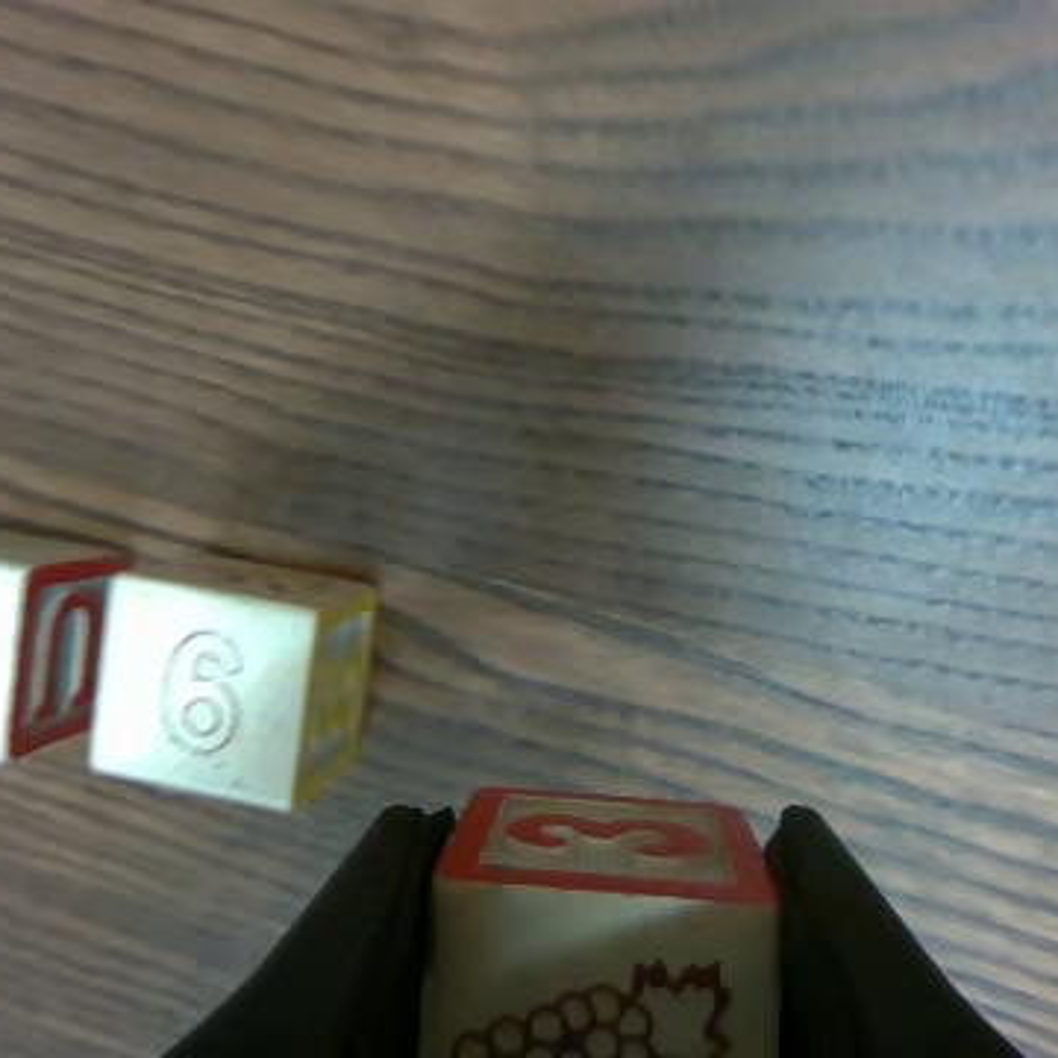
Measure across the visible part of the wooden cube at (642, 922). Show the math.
Actual size ~ 2.8 cm
Endpoints: (433, 922), (777, 922)
Size in the image = 777 - 433 = 344 px
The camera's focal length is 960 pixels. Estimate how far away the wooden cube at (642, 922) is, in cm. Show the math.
Depth = focal length * actual size / size in the image = 960 * 2.8 / 344 = 7.8 cm
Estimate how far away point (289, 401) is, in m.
0.161
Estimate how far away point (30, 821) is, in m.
0.170
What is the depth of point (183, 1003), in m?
0.170
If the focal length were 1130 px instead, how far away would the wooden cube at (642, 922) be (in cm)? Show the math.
Depth = focal length * actual size / size in the image = 1130 * 2.8 / 344 = 9.2 cm
